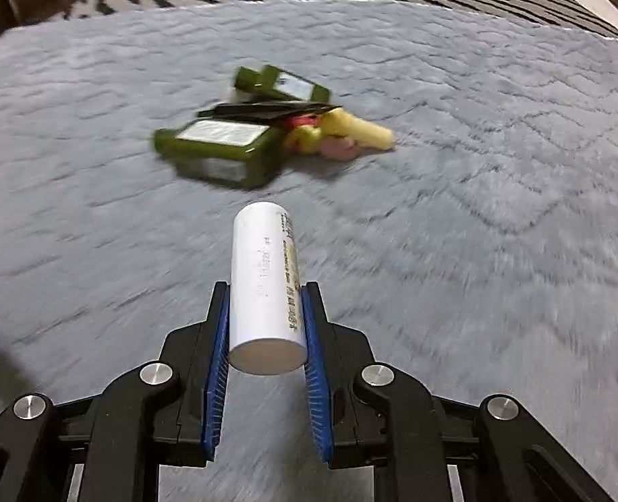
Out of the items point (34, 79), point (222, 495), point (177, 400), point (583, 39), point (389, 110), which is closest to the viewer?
point (177, 400)

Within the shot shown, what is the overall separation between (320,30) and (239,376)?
0.47m

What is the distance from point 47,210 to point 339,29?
42.9 cm

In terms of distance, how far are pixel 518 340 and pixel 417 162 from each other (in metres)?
0.15

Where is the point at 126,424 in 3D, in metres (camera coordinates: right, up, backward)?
(-0.031, -0.032, -0.064)

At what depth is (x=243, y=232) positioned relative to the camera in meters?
0.13

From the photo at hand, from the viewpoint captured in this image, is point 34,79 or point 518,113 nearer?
point 518,113

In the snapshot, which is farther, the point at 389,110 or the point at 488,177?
the point at 389,110

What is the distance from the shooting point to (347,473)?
0.16 m

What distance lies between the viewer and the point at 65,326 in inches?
8.09

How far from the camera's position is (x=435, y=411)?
7.2 centimetres

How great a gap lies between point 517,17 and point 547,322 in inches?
27.56

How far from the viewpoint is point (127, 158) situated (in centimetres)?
31.6

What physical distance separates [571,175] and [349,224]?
195 millimetres

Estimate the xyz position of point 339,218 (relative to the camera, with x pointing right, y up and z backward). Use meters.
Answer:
(0.019, 0.019, -0.255)

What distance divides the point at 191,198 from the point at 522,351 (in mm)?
227

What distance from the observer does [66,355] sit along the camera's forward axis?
0.19m

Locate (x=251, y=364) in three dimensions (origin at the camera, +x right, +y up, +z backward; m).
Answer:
(-0.014, -0.030, -0.105)

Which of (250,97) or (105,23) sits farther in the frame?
(105,23)

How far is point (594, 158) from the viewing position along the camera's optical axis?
30.0cm

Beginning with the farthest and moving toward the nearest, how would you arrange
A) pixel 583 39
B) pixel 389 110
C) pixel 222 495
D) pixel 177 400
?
pixel 583 39 > pixel 389 110 > pixel 222 495 > pixel 177 400

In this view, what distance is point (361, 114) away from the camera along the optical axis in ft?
1.12

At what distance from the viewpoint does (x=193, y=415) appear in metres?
0.07
